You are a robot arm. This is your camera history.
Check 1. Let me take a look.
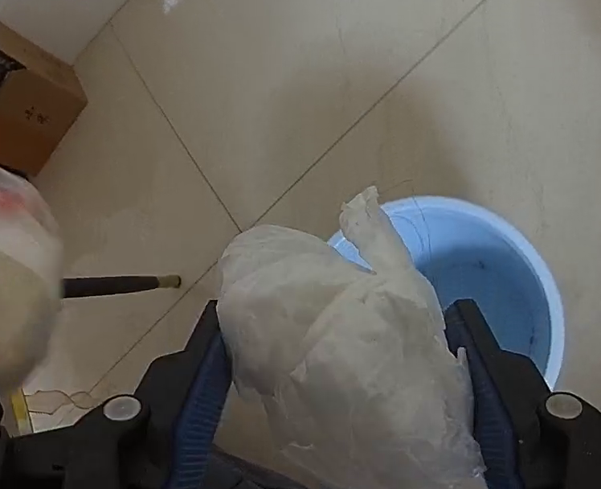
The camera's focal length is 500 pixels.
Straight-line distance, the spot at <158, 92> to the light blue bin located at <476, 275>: 77.5 cm.
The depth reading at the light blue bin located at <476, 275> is 58.3 cm.
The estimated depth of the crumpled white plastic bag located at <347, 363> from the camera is 9.4 cm.
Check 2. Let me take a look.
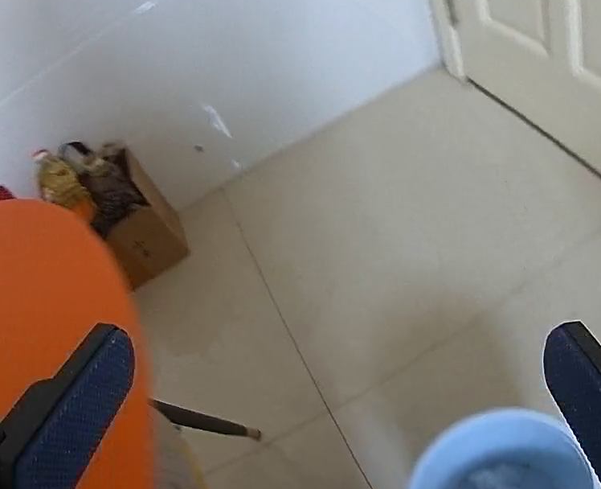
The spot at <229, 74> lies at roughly 124.7 cm from the camera.
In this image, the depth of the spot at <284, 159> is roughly 144.2 cm.
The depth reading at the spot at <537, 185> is 108.7 cm.
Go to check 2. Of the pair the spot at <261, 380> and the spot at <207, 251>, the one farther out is the spot at <207, 251>.
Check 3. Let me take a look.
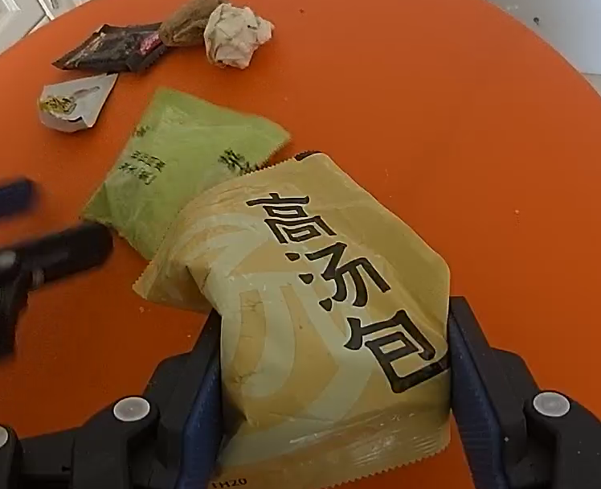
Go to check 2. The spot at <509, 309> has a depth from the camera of 94.9 cm.
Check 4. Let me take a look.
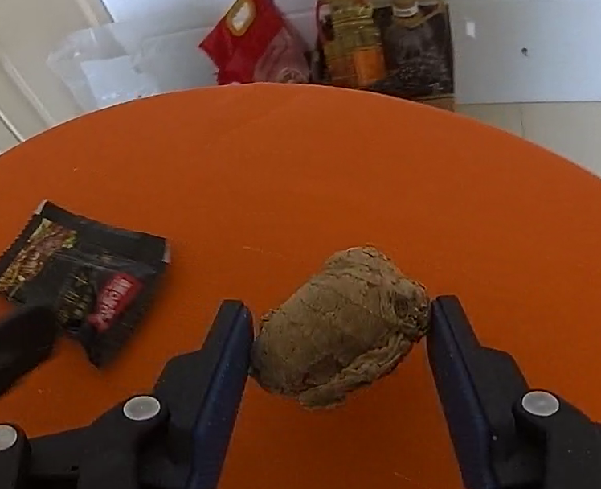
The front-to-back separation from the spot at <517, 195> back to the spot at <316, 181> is 2.7 cm.
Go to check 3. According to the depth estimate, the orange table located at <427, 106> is 19.2 cm from the camera.
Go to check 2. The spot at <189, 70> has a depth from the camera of 119.6 cm.
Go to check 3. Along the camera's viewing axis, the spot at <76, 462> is 7.3 cm out.
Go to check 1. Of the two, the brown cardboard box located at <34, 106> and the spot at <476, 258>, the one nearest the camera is the spot at <476, 258>.
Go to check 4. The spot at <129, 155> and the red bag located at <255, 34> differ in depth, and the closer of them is the spot at <129, 155>.
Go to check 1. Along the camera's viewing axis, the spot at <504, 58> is 70.0 cm out.
